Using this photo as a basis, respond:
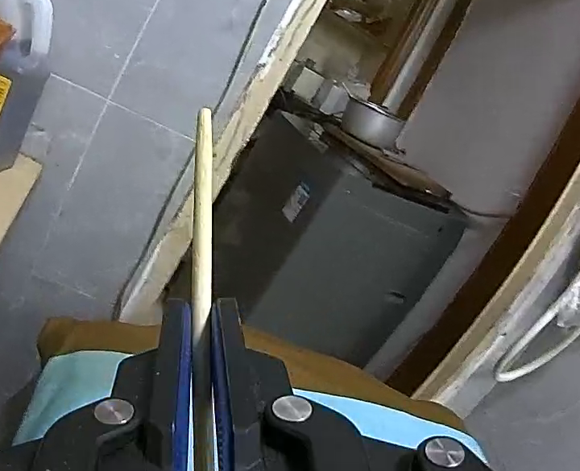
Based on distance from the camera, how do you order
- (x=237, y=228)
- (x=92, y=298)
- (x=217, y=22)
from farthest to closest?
(x=237, y=228), (x=92, y=298), (x=217, y=22)

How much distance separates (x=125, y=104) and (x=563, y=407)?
3.348 ft

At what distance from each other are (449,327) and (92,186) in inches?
33.76

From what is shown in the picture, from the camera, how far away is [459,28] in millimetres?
1778

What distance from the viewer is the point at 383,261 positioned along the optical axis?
1324mm

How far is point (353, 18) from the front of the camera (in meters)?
1.919

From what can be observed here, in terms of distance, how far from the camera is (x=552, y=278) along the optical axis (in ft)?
3.223

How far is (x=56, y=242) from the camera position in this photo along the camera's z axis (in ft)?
2.207

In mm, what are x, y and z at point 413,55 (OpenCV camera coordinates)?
(539, -732, 1935)

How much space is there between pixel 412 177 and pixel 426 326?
426mm

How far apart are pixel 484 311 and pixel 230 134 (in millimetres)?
719

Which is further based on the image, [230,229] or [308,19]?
[230,229]

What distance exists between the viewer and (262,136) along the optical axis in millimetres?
1565

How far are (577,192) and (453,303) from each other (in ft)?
1.278

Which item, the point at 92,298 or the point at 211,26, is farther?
the point at 92,298

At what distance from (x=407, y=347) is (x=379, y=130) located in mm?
652

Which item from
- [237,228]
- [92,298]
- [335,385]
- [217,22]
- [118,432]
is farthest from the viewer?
[237,228]

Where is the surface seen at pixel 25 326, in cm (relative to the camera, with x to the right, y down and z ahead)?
(-42.8, 16.1, 72.6)

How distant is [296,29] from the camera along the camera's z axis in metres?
0.630

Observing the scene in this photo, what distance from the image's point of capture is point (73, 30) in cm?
54.2

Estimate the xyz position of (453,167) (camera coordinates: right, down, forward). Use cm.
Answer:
(54.9, -21.1, 158.0)

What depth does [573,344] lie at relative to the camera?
3.088 feet

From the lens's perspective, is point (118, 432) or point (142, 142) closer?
point (118, 432)
